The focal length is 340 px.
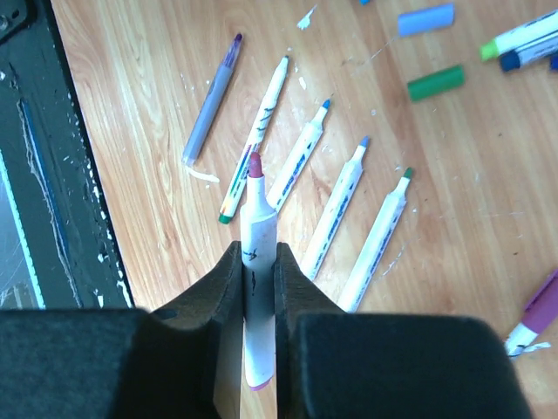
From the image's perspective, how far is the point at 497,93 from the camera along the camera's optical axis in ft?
0.643

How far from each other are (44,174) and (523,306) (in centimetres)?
42.1

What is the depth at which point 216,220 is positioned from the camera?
0.274 m

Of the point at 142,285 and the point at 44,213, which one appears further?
the point at 44,213

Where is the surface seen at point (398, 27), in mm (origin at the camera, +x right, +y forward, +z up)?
(77, 213, 113)

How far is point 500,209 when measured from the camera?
0.200m

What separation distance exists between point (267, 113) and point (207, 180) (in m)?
0.075

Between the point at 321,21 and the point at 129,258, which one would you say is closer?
the point at 321,21

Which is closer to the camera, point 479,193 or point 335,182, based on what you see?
point 479,193

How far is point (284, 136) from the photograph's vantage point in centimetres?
24.7

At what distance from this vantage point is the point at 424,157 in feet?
0.701

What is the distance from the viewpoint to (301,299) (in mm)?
85

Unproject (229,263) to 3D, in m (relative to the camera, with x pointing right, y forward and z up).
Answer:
(-0.016, 0.117, -0.019)

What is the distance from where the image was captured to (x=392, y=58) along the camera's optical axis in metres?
0.215

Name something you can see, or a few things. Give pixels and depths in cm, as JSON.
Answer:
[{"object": "pale violet marker", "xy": [213, 99], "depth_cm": 25.7}, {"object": "loose light-blue cap", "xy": [425, 18], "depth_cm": 19.8}, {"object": "bare pink nib", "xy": [255, 165], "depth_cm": 10.7}, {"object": "loose green cap", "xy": [434, 82], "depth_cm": 20.1}]

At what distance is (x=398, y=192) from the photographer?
0.705 feet

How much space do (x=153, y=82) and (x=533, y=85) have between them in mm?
270

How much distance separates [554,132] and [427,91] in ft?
0.234
